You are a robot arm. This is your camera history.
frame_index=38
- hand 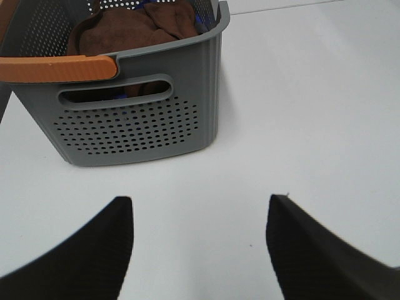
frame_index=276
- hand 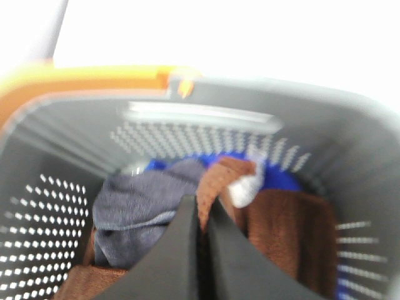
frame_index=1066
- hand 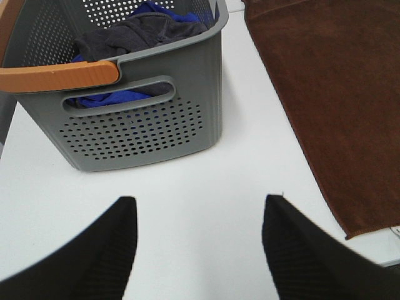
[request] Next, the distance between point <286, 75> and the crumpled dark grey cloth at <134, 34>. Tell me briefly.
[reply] Estimated: 26.3 centimeters.
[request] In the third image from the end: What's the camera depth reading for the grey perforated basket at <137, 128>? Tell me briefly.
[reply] Roughly 37.7 centimeters.
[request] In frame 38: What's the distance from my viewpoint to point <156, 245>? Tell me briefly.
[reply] Somewhere near 36.4 centimeters.
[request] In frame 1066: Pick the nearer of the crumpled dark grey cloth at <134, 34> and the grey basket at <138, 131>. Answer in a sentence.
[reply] I'd say the grey basket.
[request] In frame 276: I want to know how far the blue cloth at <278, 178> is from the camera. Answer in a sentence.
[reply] I'd say 27.4 centimeters.
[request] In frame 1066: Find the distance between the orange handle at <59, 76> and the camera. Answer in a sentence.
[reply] I'd say 29.2 centimeters.
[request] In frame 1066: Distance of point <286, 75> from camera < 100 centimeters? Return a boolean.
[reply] True
